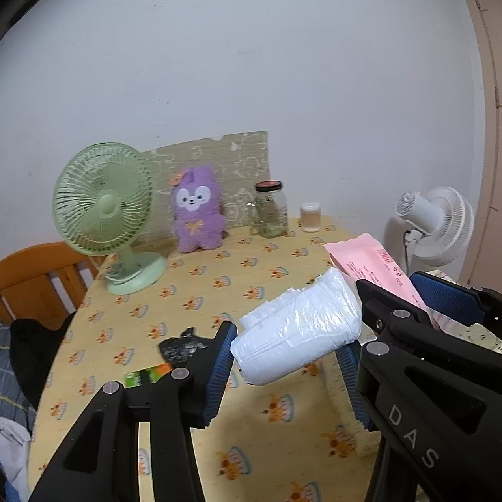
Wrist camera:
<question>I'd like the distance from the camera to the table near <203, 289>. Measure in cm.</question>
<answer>~45.7 centimeters</answer>
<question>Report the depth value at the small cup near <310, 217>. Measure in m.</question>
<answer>~0.637 meters</answer>
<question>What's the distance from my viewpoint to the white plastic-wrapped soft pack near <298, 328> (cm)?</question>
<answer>~9.8 centimeters</answer>
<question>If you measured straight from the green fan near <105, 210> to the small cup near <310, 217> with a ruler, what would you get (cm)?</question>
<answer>~49.1 centimeters</answer>
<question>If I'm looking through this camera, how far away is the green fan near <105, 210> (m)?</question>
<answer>~0.329 meters</answer>
